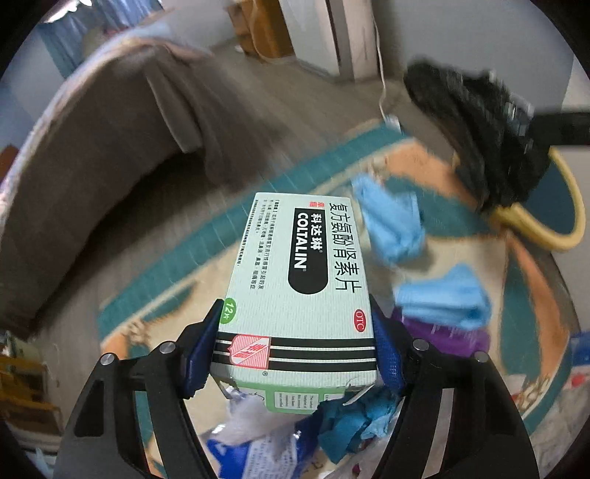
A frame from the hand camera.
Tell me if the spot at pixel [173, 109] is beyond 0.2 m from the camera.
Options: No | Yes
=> Yes
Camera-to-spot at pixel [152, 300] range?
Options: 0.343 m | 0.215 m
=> 0.215 m
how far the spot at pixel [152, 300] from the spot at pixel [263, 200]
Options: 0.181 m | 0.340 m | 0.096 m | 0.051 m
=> 0.181 m
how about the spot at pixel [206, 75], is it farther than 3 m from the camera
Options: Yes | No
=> No
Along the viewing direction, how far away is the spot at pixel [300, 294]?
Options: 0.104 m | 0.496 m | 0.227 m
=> 0.104 m
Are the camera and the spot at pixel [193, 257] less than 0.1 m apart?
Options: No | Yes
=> No
